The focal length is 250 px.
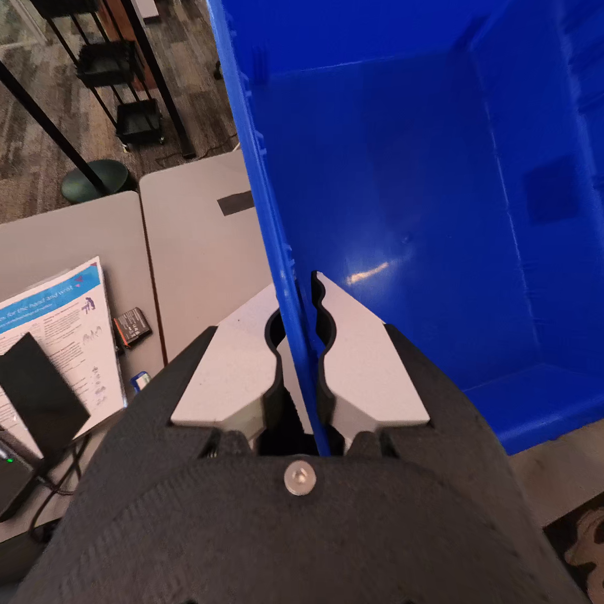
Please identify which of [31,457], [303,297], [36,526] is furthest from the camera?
[31,457]

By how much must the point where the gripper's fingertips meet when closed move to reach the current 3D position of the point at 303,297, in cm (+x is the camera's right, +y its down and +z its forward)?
(0.1, 1.2, 2.6)

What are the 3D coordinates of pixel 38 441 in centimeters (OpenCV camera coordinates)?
(-34.2, 18.0, 32.9)

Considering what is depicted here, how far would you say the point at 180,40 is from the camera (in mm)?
2463

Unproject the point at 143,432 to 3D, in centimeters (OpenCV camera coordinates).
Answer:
(-3.8, 3.1, 6.0)

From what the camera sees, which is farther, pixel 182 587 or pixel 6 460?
pixel 6 460

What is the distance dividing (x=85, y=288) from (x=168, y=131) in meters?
1.884

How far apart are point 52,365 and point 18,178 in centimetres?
208.4

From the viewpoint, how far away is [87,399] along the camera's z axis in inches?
13.40

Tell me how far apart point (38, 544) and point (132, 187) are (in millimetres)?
1729

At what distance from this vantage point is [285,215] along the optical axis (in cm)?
17.8

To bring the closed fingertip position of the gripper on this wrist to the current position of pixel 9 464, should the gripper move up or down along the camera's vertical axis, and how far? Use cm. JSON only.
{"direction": "down", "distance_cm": 21.0}

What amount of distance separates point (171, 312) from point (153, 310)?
40 mm

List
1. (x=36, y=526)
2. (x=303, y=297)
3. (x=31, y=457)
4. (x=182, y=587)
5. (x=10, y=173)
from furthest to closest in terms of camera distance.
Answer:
1. (x=10, y=173)
2. (x=31, y=457)
3. (x=36, y=526)
4. (x=303, y=297)
5. (x=182, y=587)

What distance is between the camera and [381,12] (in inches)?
6.15

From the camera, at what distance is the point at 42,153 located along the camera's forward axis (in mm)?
1707

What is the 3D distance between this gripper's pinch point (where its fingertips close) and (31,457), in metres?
0.430

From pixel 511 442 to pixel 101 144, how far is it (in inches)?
97.61

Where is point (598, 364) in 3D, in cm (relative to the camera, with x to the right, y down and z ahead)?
(20.7, 4.3, 17.6)

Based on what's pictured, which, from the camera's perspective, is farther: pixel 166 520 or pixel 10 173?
pixel 10 173

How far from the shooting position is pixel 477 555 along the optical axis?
4.0cm

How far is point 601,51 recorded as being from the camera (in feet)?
0.446

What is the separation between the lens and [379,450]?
57 mm

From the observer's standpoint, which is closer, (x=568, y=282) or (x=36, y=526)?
(x=568, y=282)

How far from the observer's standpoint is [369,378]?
2.90 inches

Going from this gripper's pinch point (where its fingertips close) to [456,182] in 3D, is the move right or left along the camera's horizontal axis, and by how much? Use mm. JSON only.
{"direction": "right", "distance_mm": 119}

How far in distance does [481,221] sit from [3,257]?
2.416 feet
